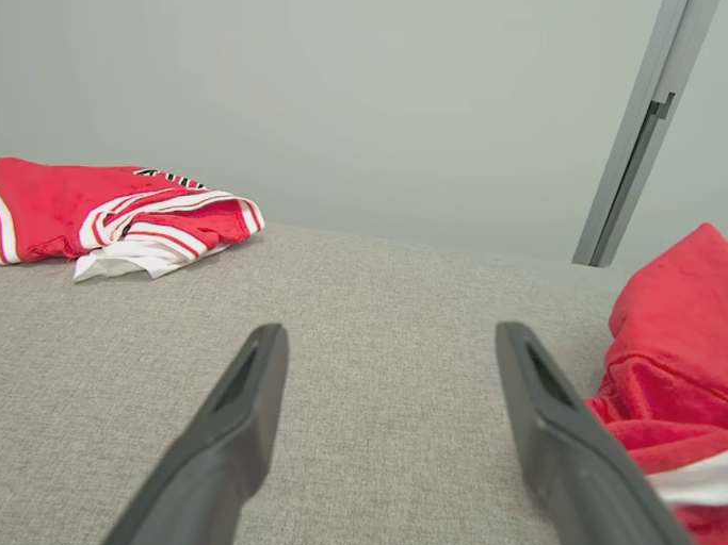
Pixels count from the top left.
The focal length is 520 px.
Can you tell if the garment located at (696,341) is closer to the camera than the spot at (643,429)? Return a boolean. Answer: False
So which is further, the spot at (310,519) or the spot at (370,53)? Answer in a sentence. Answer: I'd go with the spot at (370,53).
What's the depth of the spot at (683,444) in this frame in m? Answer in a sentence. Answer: I'd estimate 0.183 metres.
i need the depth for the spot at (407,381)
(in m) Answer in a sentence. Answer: The depth is 0.286 metres.
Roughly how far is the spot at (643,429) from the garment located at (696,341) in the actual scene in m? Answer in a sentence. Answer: The distance is about 0.064 metres.
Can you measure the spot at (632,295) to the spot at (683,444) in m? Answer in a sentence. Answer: It comes to 0.097 metres.
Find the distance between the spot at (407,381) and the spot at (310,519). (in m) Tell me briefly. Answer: Best guess: 0.099 metres.
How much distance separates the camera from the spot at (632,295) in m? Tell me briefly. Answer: Looks like 0.262 metres.
